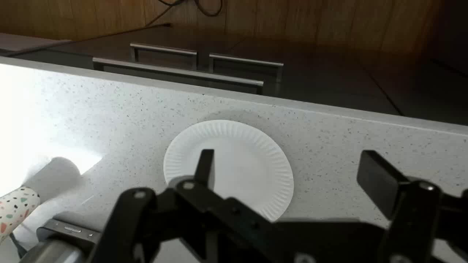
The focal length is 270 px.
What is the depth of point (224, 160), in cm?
45.3
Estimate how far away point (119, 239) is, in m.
0.086
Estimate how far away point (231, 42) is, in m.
0.958
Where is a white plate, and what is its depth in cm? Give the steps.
Pixel: (252, 167)
Edge pixels: (172, 141), (293, 185)
Apparent span = √((293 − 172)² + (185 − 141)²) = 129 px
Real span ≈ 20.9 cm
Depth = focal length × real span ÷ apparent span = 270 × 20.9 ÷ 129 = 43.7 cm
